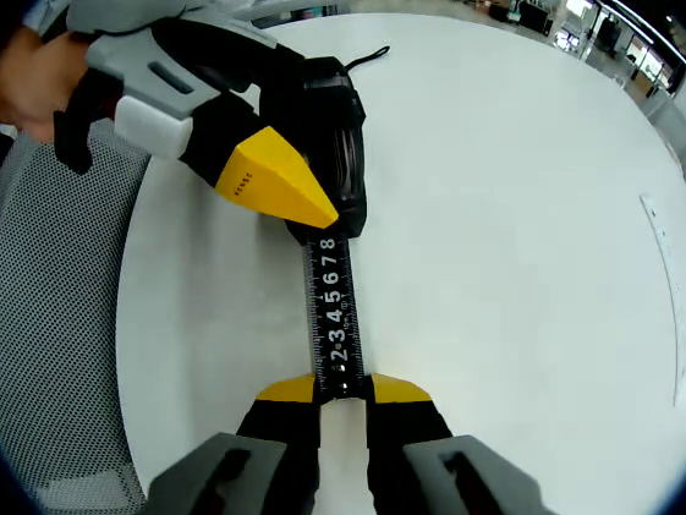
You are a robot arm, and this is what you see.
Of the case at pixel (331, 135) and the numbered blade at pixel (331, 313), the lower depth value goes to the case.
The z-distance from the camera to the spot at (213, 387) is 0.126 m.
Judging by eye, the spot at (331, 285) is 0.126 m from the camera.
The camera is separated from the spot at (136, 337) by 0.138 m.
Of the spot at (461, 160) and the spot at (276, 374), the more distant from the viewpoint is the spot at (461, 160).
